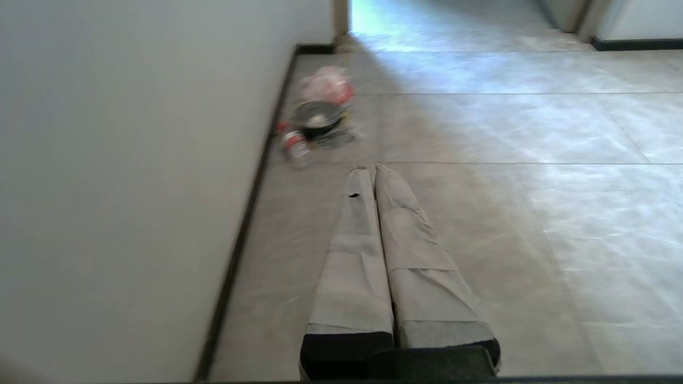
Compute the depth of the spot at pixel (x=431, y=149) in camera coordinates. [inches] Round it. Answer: Approximately 46 in.
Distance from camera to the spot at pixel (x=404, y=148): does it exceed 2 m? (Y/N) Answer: N
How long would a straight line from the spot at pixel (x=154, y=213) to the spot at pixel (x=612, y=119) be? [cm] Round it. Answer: About 146 cm apart.
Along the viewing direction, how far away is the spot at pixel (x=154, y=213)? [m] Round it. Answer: Depth: 0.54 m.
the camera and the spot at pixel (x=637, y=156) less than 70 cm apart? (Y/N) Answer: N
